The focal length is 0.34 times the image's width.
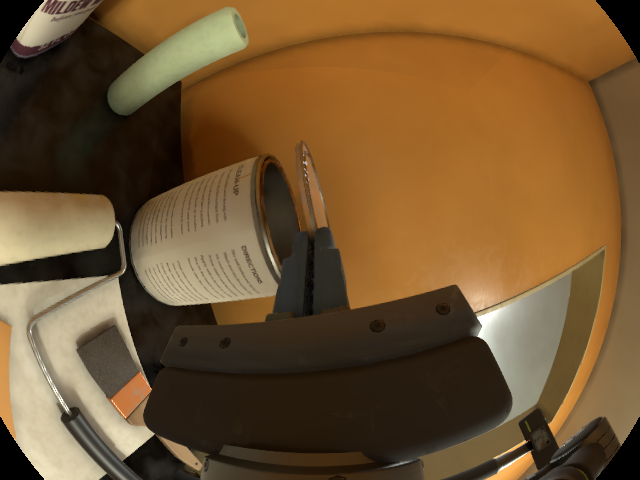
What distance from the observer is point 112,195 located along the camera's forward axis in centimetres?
18.0

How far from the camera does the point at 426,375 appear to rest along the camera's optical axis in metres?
0.04

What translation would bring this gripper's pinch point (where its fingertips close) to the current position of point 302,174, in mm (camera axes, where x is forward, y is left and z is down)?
(-10, 9, -45)

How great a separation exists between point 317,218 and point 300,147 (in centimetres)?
5.9

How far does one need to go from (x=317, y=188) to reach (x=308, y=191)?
4.38 inches

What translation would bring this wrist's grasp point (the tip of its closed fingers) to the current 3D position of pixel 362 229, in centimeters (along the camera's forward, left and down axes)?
(22.0, -7.7, -1.9)

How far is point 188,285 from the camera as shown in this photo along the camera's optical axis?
0.21 metres

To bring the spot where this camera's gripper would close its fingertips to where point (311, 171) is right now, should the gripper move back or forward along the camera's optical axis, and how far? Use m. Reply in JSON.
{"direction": "forward", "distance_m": 0.063}

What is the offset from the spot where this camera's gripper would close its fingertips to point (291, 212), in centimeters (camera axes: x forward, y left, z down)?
(18.6, 4.1, -4.4)

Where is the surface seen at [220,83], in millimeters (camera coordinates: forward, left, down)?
(369, 222, -349)

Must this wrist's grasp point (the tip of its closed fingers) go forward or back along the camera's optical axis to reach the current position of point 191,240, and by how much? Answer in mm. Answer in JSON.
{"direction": "forward", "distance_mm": 33}

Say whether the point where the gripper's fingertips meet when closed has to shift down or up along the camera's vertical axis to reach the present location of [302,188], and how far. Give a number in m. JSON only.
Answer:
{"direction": "up", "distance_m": 0.035}

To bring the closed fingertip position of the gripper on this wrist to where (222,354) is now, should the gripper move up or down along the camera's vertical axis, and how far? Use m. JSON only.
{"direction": "down", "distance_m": 0.037}

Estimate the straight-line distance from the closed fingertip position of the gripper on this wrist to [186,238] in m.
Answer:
0.13

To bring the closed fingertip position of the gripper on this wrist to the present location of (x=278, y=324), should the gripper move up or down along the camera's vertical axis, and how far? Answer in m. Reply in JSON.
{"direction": "down", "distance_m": 0.027}

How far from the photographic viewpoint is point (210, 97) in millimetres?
375

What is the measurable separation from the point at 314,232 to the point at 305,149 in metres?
0.10

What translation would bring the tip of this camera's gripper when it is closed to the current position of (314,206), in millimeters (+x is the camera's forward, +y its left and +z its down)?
(22, 1, -28)

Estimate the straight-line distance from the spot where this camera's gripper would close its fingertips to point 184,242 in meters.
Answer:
0.14

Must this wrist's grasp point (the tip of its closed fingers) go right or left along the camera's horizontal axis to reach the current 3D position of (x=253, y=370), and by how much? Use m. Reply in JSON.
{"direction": "left", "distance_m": 0.016}
